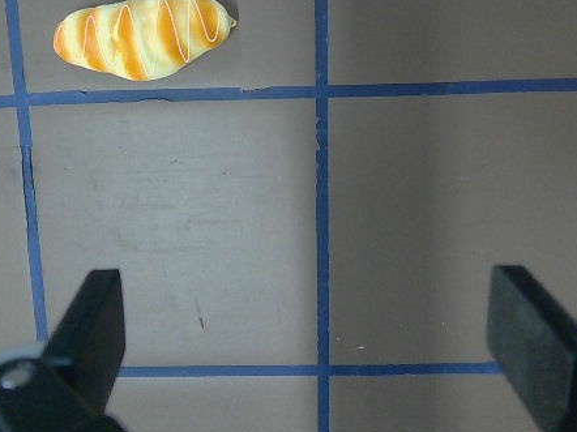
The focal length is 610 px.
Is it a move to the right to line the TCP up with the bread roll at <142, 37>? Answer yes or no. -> No.
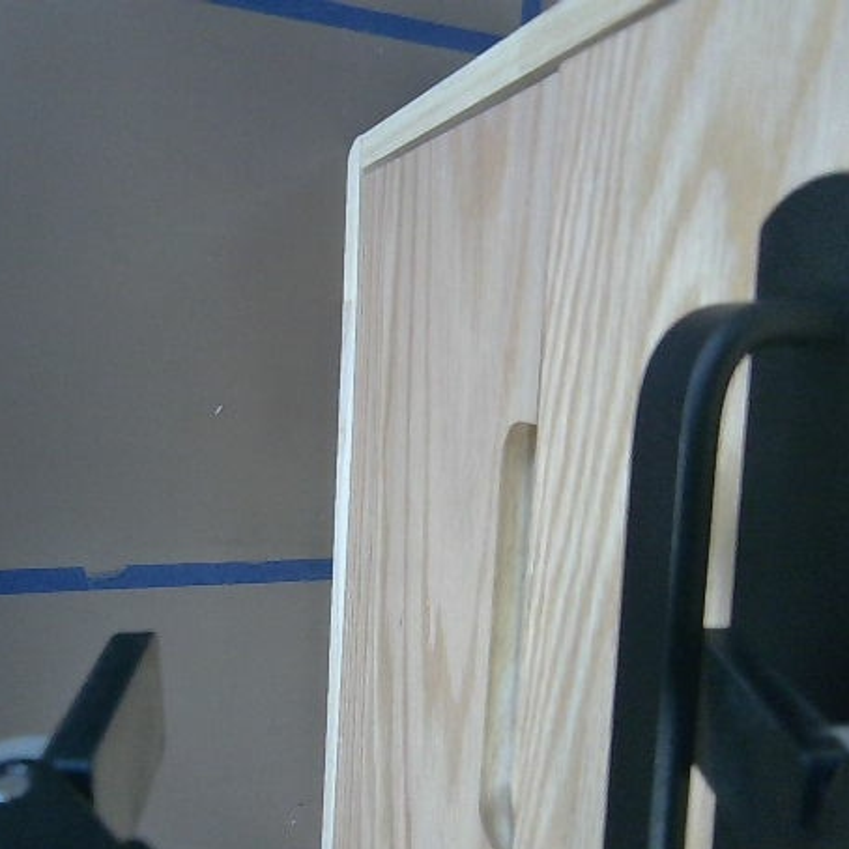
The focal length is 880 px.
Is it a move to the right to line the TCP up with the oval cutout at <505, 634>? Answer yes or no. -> Yes.
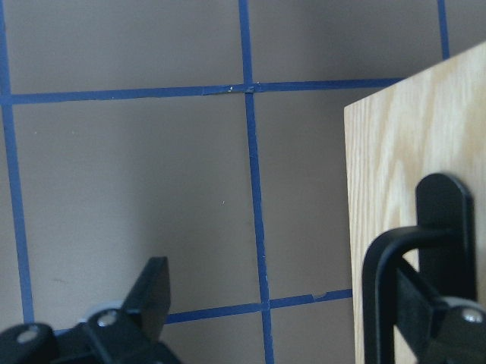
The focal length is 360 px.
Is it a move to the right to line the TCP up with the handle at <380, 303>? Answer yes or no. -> Yes.
